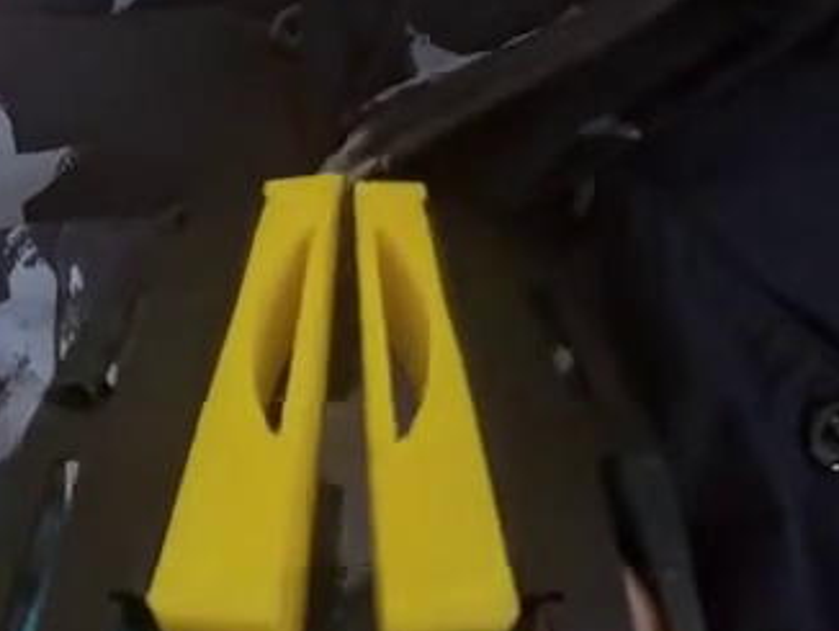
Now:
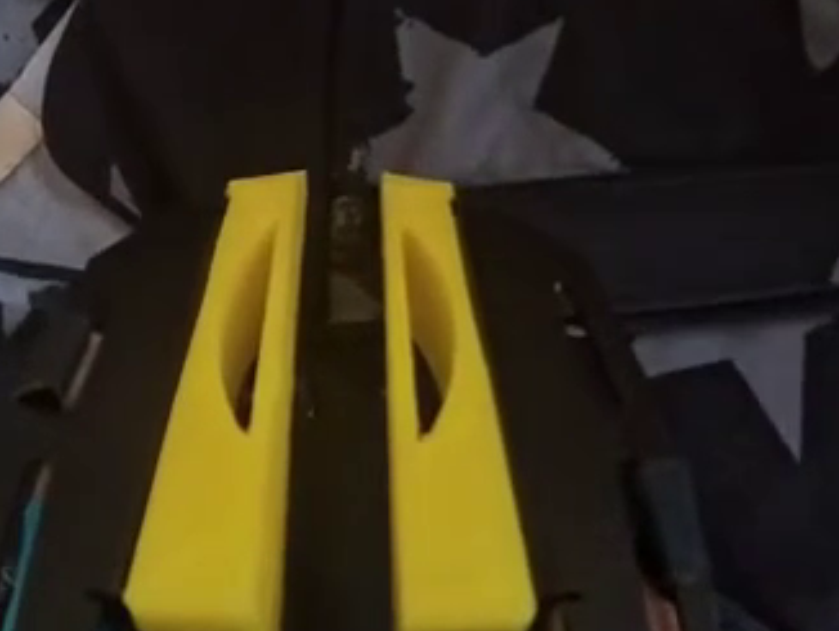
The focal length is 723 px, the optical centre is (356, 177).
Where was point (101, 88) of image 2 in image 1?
out of view
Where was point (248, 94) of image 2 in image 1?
out of view
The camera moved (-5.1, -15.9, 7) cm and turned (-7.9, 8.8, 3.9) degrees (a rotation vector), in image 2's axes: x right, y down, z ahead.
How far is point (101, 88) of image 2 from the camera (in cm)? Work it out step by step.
Same point in image 1: out of view, so can't triangulate
Depth ≈ 21.7 cm
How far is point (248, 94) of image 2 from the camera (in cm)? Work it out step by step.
Same point in image 1: out of view, so can't triangulate
Depth ≈ 20.9 cm
